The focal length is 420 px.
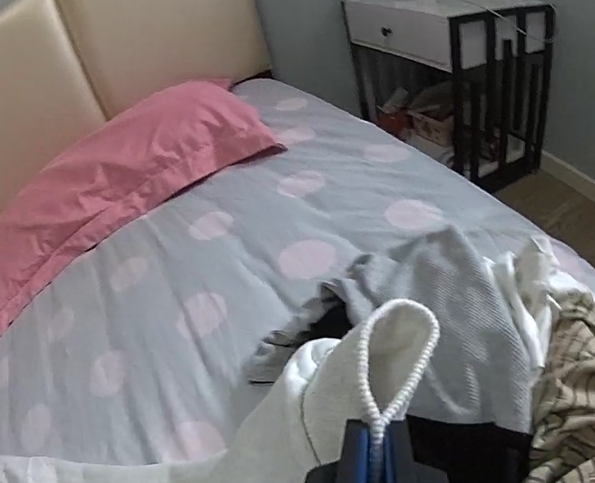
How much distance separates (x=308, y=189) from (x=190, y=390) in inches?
12.77

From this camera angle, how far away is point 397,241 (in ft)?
1.56

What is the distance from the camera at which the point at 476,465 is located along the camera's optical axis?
194 mm

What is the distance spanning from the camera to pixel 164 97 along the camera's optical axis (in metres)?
0.79

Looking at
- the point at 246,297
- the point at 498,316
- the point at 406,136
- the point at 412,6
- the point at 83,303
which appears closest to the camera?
the point at 498,316

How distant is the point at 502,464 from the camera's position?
185mm

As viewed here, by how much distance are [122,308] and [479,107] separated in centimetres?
93.4

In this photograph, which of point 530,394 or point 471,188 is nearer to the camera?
point 530,394

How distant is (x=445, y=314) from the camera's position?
271mm

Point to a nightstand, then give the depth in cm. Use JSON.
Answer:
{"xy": [448, 59], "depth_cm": 86.3}

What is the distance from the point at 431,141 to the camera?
121.5cm

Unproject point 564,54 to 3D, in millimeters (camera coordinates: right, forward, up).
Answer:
(676, 884, 549)

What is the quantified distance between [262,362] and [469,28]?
845mm

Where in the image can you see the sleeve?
(274, 446)

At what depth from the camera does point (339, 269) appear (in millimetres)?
470

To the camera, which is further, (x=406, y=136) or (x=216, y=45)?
(x=406, y=136)

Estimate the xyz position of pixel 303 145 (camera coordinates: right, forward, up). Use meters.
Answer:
(0.007, 0.708, 0.165)

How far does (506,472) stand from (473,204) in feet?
1.22

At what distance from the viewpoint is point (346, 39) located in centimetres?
119.6
